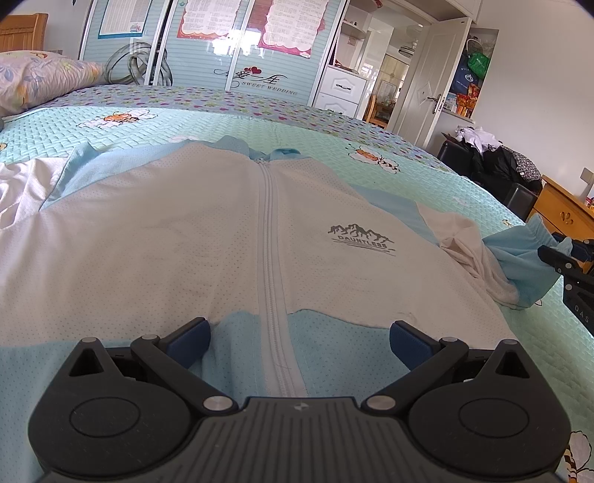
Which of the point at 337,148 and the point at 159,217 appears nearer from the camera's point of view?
the point at 159,217

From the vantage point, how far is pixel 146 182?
8.66 inches

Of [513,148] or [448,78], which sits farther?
[448,78]

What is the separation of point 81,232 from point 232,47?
218.6cm

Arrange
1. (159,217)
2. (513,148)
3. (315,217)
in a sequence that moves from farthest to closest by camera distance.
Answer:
(513,148)
(315,217)
(159,217)

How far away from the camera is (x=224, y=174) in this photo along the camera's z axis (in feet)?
0.862

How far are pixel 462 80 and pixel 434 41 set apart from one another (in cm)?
61.7

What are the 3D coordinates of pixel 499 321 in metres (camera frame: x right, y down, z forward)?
(0.167, 0.052, 0.186)

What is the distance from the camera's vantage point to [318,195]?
10.95 inches

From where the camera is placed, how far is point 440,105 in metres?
2.038

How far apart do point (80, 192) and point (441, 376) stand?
0.278 metres

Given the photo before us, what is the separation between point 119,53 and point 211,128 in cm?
206.8

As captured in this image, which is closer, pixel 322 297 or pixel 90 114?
pixel 322 297

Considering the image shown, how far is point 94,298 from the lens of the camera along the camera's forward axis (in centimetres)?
12.2

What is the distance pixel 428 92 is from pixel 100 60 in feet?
9.728

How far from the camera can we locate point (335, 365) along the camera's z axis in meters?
0.129

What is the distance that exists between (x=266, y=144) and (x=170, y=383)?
16.78 inches

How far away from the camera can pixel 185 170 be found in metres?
0.252

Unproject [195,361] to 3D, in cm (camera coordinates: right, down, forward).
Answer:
(-4.7, 4.6, 11.4)

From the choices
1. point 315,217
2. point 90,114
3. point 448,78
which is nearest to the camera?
point 315,217

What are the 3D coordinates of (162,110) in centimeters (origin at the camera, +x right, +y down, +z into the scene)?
(-31.0, -33.6, 51.2)

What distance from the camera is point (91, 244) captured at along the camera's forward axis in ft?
0.482

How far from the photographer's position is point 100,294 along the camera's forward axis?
0.126 meters
